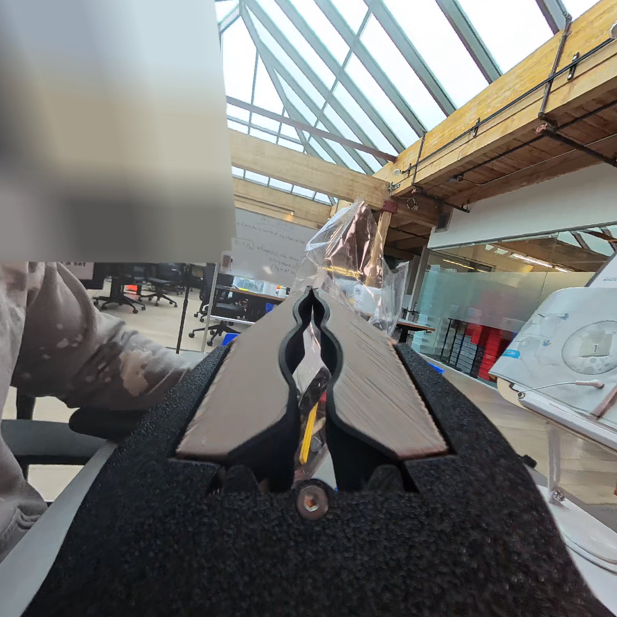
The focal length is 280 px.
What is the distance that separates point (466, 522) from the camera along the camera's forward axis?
47 mm

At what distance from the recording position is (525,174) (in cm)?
447.3

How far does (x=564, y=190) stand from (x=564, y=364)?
4.97m

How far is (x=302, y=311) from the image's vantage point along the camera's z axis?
118 millimetres

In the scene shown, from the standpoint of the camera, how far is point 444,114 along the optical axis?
4.76m

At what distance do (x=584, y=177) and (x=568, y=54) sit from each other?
1538 mm

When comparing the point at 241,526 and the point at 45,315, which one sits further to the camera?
the point at 45,315

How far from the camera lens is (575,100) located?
269.7cm

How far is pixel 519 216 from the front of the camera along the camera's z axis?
4474 millimetres

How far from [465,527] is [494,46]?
5.42 metres

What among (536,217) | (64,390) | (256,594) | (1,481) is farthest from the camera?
(536,217)

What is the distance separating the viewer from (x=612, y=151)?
3380 mm

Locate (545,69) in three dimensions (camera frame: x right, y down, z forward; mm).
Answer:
(2524, -2521, 3066)

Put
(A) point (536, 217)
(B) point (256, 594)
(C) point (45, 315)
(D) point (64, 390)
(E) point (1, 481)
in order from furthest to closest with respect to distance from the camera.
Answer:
1. (A) point (536, 217)
2. (D) point (64, 390)
3. (C) point (45, 315)
4. (E) point (1, 481)
5. (B) point (256, 594)

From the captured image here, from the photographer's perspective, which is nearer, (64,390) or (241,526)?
(241,526)

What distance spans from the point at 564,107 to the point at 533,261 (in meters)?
2.04

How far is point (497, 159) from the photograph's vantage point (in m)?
4.38

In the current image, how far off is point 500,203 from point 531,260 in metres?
1.28

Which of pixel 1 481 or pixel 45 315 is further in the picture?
pixel 45 315

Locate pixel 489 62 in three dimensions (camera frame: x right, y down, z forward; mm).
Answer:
(2392, -3209, 3818)

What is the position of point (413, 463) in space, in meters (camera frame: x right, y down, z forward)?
(0.023, 0.034, 0.060)

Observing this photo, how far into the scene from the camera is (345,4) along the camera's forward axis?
4.56 m

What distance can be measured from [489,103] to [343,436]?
16.943 feet
